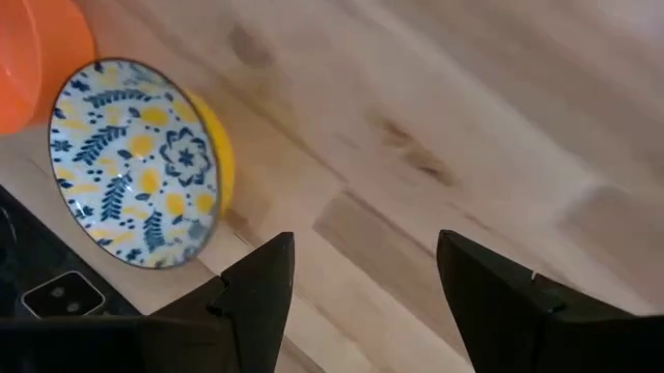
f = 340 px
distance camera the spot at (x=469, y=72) 17.5 cm
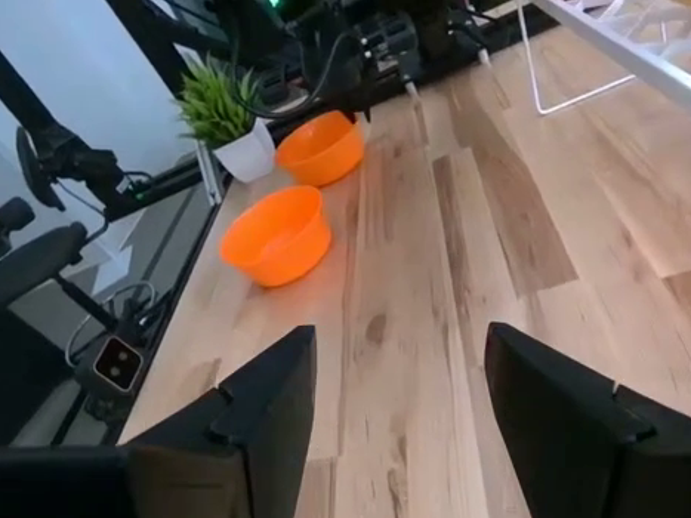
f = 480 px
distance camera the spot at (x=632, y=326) 28.2 cm
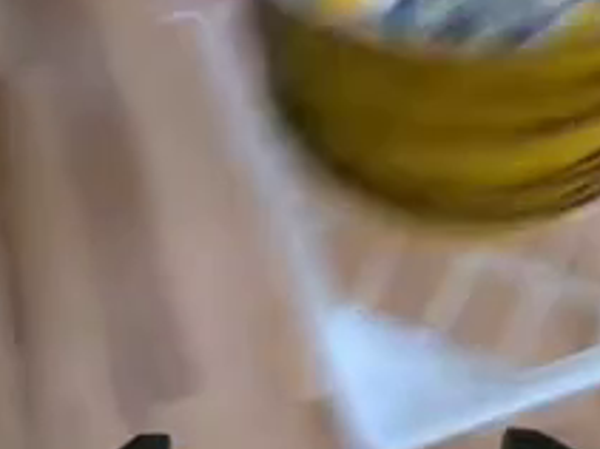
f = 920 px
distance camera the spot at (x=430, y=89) 20.7 cm
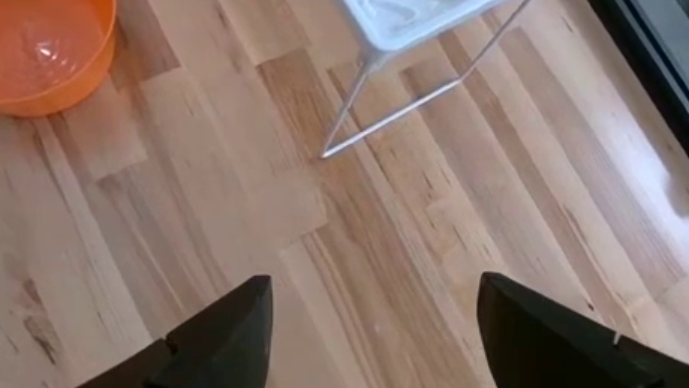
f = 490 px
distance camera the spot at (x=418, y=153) 34.1 cm
